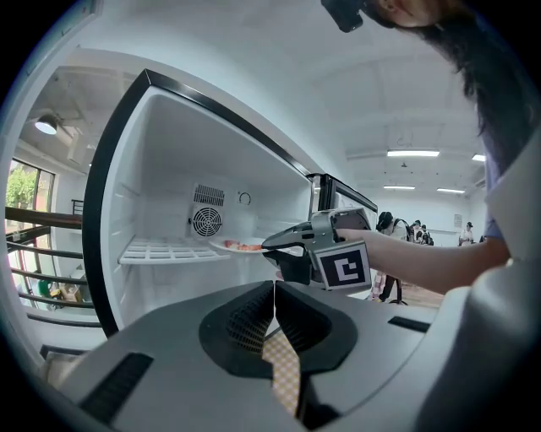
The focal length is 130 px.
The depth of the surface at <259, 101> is 43.0 inches.
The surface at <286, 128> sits 56.3 inches from the camera.
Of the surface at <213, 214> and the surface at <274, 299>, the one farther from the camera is the surface at <213, 214>.
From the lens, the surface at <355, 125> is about 91.8 inches away.
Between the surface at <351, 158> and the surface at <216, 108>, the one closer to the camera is the surface at <216, 108>.
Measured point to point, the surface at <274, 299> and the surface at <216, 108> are 8.9 inches apart.
